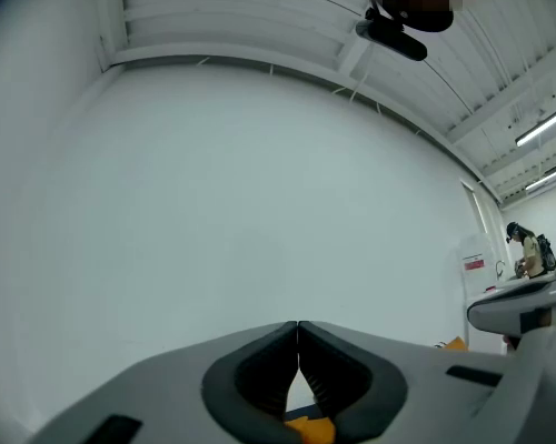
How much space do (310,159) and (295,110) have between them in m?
0.433

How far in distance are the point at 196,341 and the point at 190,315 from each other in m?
0.084

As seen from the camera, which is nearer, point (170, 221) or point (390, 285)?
point (170, 221)

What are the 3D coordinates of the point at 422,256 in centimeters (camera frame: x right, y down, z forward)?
(84.2, 18.8, 76.5)

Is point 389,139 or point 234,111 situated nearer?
point 234,111

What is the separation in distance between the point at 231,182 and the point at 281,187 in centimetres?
21.0

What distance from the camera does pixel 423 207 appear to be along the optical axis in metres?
0.949

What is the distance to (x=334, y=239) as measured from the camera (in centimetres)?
68.3

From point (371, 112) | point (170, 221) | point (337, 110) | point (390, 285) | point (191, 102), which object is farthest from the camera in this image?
point (371, 112)

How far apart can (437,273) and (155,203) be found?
1514 millimetres

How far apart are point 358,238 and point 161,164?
923mm

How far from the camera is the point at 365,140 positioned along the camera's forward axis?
1062 millimetres

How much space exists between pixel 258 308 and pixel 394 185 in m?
1.064

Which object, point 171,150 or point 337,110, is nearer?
point 171,150

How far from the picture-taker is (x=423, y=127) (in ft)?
4.551

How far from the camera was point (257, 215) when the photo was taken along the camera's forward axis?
2.121 feet

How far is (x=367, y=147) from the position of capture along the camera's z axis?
103.3 cm

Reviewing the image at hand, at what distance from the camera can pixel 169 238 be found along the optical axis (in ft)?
1.768

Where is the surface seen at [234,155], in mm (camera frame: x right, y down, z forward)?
(-199, -298, 736)

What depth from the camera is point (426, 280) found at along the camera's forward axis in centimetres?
70.7

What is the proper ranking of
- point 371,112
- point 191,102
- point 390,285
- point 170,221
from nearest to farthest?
point 170,221 → point 390,285 → point 191,102 → point 371,112

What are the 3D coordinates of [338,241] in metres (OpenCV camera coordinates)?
(0.259, 0.081, 0.684)

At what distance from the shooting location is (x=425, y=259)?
30.07 inches
